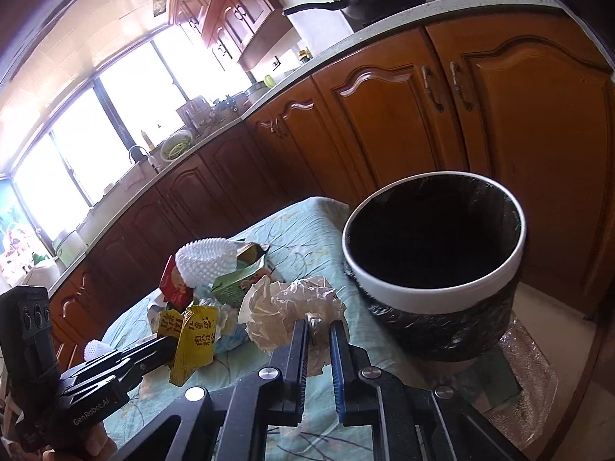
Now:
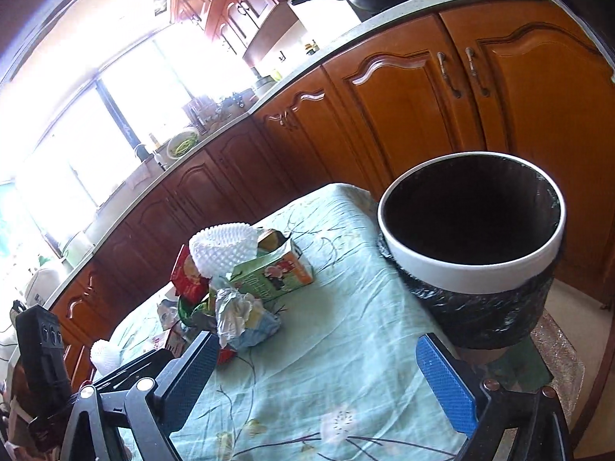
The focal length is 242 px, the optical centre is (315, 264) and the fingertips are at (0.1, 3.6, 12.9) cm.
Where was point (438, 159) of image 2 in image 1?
[410, 179]
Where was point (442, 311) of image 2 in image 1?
[394, 327]
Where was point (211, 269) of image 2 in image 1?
[195, 280]
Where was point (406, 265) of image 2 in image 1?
[363, 284]
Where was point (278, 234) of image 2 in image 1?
[257, 247]
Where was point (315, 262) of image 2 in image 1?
[287, 276]
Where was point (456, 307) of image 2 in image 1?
[405, 324]
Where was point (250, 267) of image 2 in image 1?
[229, 280]
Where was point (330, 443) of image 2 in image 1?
[286, 437]
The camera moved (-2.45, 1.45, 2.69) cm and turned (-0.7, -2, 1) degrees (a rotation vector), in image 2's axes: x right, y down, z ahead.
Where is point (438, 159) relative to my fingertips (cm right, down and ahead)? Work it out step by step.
Match in image 1: (410, 179)
Lens distortion: too large to triangulate
Depth by eye: about 25.6 cm
Right of the camera: about 15.5 cm
Down from the camera: about -13.2 cm
From the fingertips = (right, down, depth) - fingertips = (15.5, -13.2, 25.6) - (0.1, 3.6, 12.9) = (15.4, -16.8, 12.7) cm
Between the fingers? no
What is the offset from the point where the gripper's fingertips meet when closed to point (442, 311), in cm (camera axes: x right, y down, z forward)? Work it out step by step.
Match in image 1: (394, 327)
Lens distortion: too large to triangulate
Depth by eye: about 17.0 cm
Right of the camera: about 10.1 cm
Down from the camera: about 3.7 cm
From the fingertips = (right, down, depth) - fingertips = (10.1, 3.7, 17.0) - (0.1, 3.6, 12.9) = (10.0, 0.1, 4.1) cm
Between the fingers? no
